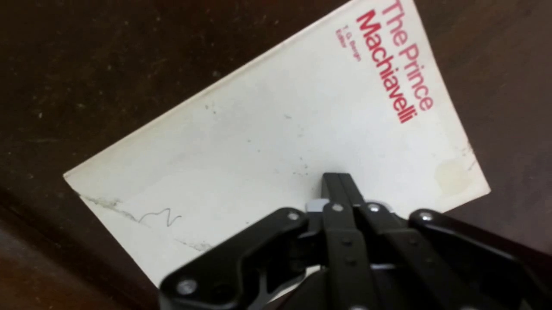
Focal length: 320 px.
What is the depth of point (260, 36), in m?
0.152
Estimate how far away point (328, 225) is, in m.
0.113
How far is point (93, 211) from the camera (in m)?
0.171
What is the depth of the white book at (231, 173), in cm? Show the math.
Actual size: about 19.8 cm
Opposite edges: (104, 225), (445, 87)
Apparent size = sqrt((445 - 104)^2 + (225 - 87)^2) = 368 px
Distance = focal length * actual size / apparent size = 320 * 19.8 / 368 = 17.2 cm
